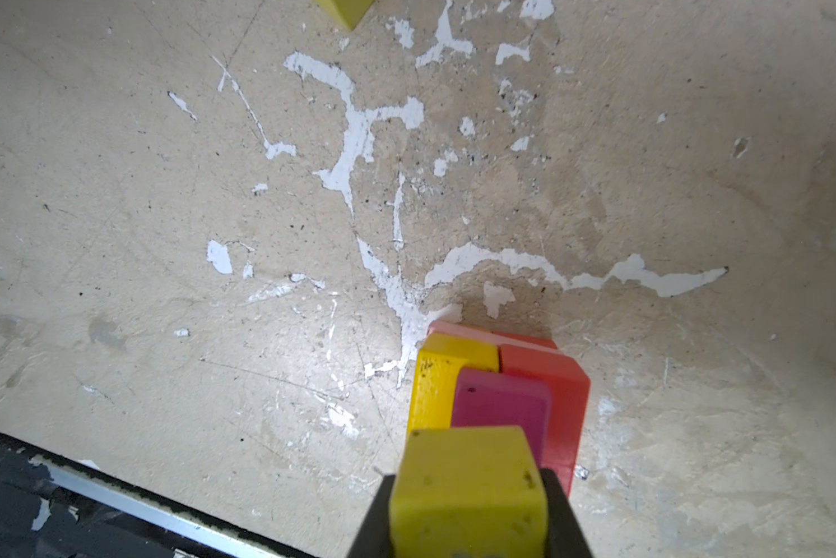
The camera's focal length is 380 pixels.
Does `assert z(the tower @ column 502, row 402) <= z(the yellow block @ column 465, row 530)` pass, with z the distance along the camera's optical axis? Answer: no
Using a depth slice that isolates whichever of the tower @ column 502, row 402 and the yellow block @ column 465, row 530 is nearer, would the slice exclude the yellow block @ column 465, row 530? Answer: no
